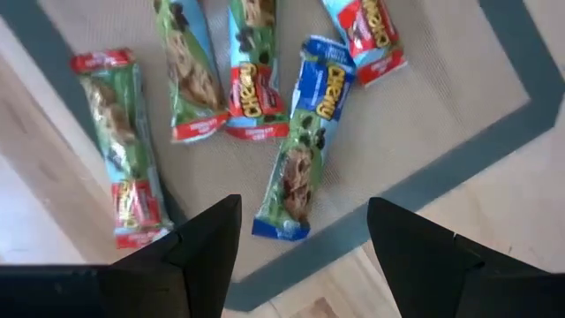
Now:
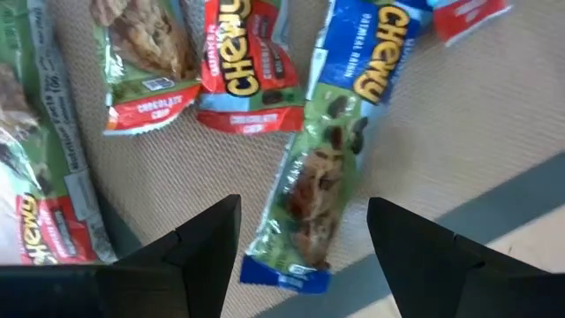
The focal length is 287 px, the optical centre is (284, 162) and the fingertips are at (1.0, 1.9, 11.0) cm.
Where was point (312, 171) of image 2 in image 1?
[294, 160]
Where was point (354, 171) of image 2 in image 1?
[320, 160]
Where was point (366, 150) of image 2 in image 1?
[327, 147]
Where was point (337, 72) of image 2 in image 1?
[306, 103]
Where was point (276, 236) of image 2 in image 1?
[274, 202]
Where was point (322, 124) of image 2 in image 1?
[299, 133]
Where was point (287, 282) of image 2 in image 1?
[283, 235]
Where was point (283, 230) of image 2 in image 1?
[279, 198]
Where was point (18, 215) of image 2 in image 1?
[117, 193]
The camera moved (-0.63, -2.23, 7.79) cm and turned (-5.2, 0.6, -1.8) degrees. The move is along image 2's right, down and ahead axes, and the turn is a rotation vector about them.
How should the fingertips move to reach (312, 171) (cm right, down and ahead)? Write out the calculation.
Match in image 1: (294, 160)
Lens distortion: small
Without the rotation = (294, 160) rotated by (5.2, -0.6, 1.8) degrees = (291, 134)
Disparity in y = 134 - 171 = -37 px
Pixels from centre = 134 - 162 = -28 px
Depth = (focal length * move down - pixels from centre * move ahead) / disparity = (287 * (-2.23) - (-28) * 7.79) / (-37) = (-640.01 - (-218.12)) / (-37) = -421.89 / (-37) = 11.4 cm
Right of the camera = (x - centre x) * depth / focal length = (312 - 284) * 11.4 / 287 = 1.1 cm
Down from the camera = (y - centre y) * depth / focal length = (171 - 162) * 11.4 / 287 = 0.4 cm
Offset = (right, down, depth) - fingertips = (1.1, 0.4, 11.4) - (1.0, 1.9, 11.0) = (0.1, -1.5, 0.4) cm
Would the fingertips close on that exact spot? maybe
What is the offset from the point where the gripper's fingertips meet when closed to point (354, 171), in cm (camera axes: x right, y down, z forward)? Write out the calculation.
Match in image 1: (320, 160)
Lens distortion: small
Without the rotation = (320, 160) rotated by (5.2, -0.6, 1.8) degrees = (318, 135)
Disparity in x = 318 - 354 = -36 px
Pixels from centre = 318 - 284 = 34 px
Depth = (focal length * move right - pixels from centre * move ahead) / disparity = (287 * (-0.63) - 34 * 7.79) / (-36) = (-180.81 - 264.86) / (-36) = -445.67 / (-36) = 12.4 cm
Right of the camera = (x - centre x) * depth / focal length = (354 - 284) * 12.4 / 287 = 3.0 cm
Down from the camera = (y - centre y) * depth / focal length = (171 - 162) * 12.4 / 287 = 0.4 cm
Offset = (right, down, depth) - fingertips = (3.0, 0.4, 12.4) - (1.0, 1.9, 11.0) = (2.0, -1.5, 1.4) cm
Would the fingertips close on that exact spot? no
